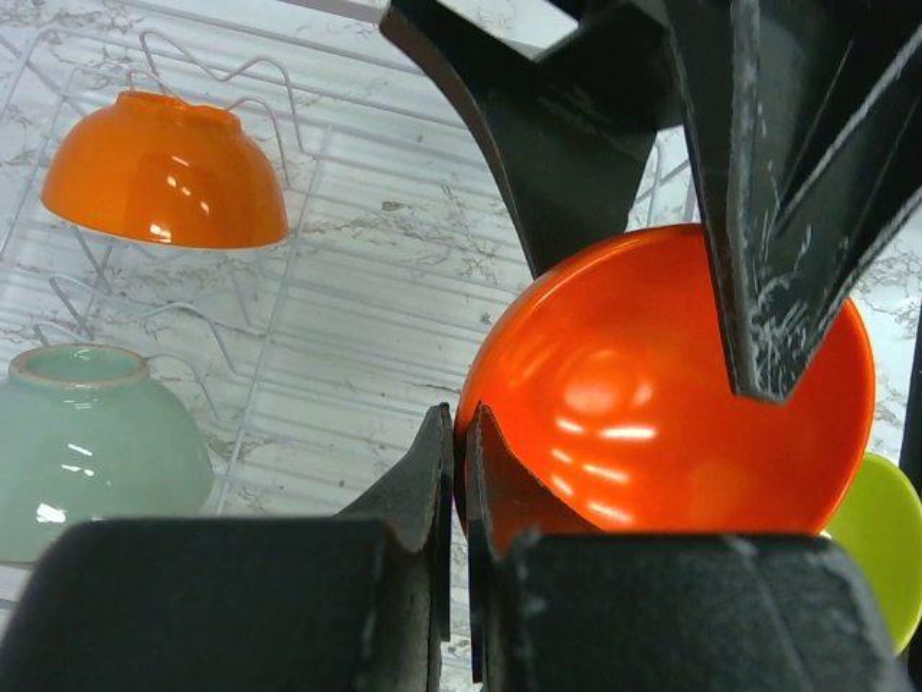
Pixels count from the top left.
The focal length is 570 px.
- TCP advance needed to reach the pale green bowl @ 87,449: 4 centimeters
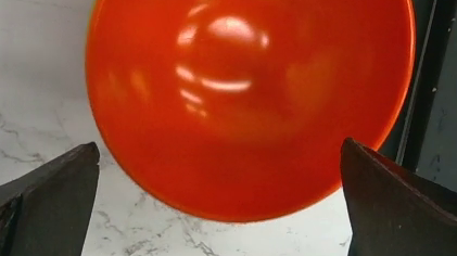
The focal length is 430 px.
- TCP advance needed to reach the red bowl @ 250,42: 6 centimeters
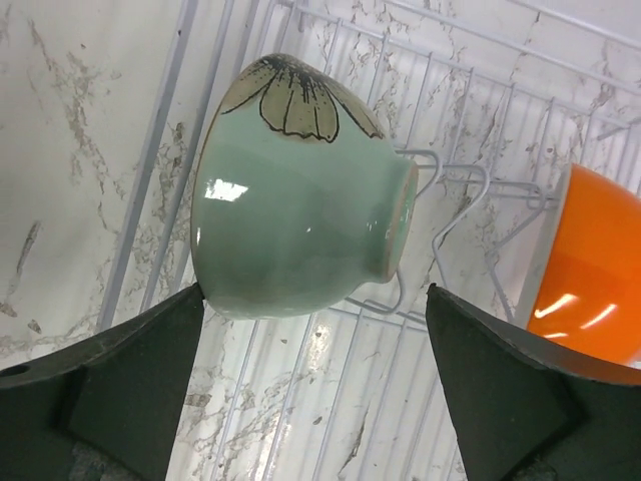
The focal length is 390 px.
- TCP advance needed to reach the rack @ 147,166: 12 centimeters
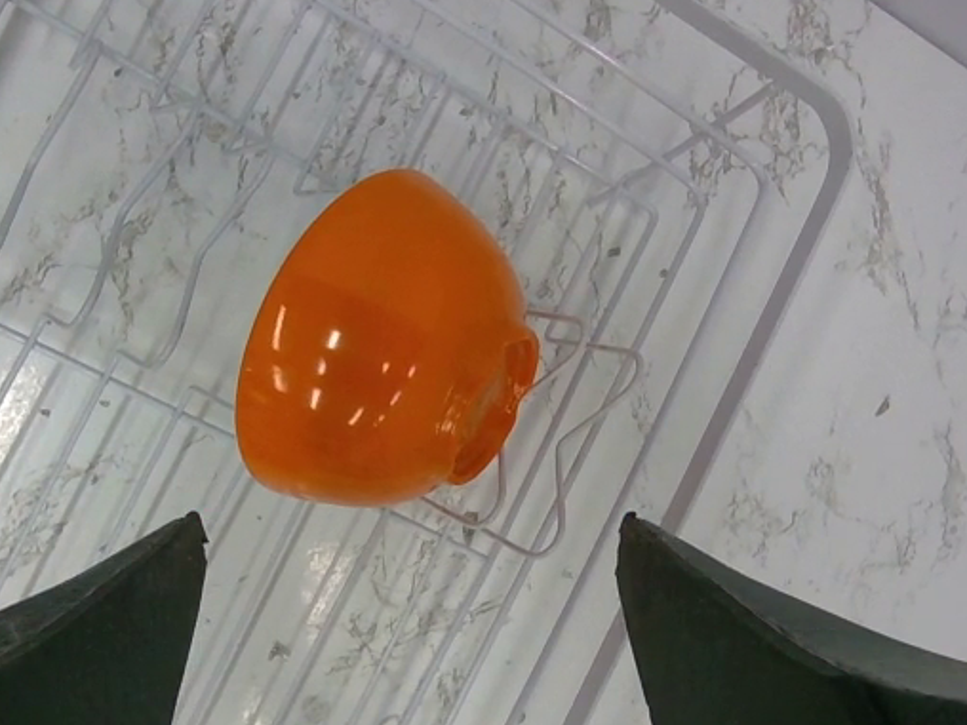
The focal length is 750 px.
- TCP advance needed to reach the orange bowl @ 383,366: 7 centimeters
